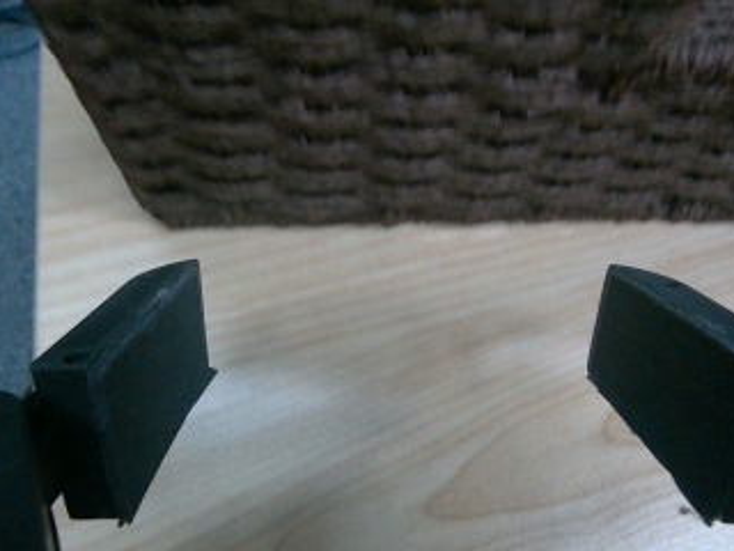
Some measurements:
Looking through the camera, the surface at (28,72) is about 112 centimeters away.
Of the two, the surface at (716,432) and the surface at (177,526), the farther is the surface at (177,526).
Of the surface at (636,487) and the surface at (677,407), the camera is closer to the surface at (677,407).
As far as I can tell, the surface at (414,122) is 14 centimeters from the camera.
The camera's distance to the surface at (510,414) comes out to 15 centimeters.
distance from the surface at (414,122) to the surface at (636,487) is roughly 12 centimeters
